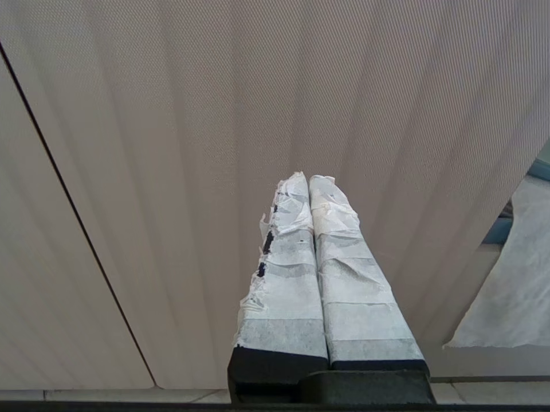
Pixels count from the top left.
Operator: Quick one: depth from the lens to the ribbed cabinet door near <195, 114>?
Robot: 0.29 m.
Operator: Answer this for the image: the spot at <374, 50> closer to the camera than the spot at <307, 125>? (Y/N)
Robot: Y.
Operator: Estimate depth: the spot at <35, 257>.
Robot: 0.40 m.
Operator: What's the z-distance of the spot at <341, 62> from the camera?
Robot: 0.26 m.
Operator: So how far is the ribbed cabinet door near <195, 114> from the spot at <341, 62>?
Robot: 0.11 m.
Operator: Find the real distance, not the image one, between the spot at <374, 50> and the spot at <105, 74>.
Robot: 0.19 m.
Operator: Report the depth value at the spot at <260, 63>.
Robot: 0.26 m.
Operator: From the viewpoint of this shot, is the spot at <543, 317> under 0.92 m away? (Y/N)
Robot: Y.
